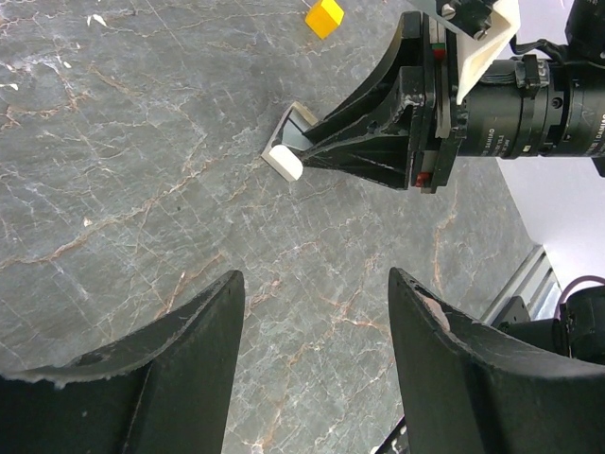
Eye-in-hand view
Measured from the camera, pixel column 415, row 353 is 10 centimetres away.
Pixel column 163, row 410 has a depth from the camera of 7 centimetres.
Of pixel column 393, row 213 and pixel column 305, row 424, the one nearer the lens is pixel column 305, row 424.
